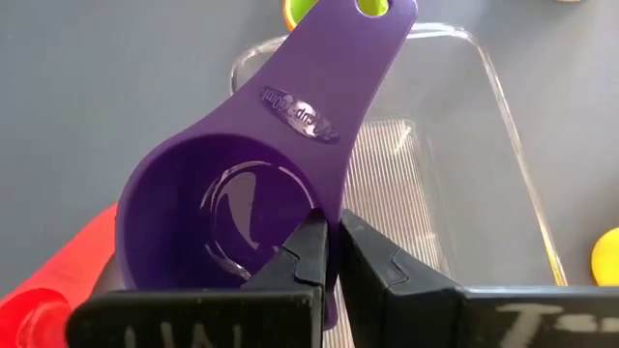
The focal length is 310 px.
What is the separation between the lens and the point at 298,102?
0.300 ft

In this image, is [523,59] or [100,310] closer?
[100,310]

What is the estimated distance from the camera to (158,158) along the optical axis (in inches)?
3.94

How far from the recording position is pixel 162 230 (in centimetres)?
11.1

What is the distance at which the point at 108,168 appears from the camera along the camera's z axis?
0.893 feet

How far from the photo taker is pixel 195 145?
4.00 inches

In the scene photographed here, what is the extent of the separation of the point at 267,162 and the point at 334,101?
4.2 centimetres

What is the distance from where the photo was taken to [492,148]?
10.76 inches

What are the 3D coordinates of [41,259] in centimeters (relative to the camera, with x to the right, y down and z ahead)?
(-21.4, 6.9, 24.9)

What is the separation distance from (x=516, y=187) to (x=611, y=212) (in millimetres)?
76

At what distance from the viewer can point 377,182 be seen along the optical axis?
0.265m

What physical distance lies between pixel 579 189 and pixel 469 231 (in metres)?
0.104

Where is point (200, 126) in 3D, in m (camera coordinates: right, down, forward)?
(-0.032, -0.014, 0.093)

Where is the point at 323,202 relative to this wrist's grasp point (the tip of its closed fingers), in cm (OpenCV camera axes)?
(-0.6, -1.0, -2.0)

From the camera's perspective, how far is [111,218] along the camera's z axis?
0.250m

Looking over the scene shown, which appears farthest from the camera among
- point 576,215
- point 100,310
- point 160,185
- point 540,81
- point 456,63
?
point 540,81

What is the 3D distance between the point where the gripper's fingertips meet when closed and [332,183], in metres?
0.025

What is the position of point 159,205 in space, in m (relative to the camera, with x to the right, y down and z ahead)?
(-0.052, 0.011, 0.110)

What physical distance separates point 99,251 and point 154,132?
0.108 m

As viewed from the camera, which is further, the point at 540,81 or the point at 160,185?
the point at 540,81

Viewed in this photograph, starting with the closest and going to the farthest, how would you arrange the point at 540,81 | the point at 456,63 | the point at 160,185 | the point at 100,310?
the point at 100,310 < the point at 160,185 < the point at 456,63 < the point at 540,81

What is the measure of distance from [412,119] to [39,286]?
1.038 feet

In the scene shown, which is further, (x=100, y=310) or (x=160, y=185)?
(x=160, y=185)

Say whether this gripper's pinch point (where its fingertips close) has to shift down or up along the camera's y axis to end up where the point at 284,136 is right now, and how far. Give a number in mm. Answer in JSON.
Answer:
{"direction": "up", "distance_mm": 29}

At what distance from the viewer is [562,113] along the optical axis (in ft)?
0.929

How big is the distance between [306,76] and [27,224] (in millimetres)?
293

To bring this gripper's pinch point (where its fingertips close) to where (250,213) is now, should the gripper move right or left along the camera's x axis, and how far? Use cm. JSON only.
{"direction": "left", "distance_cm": 3.3}
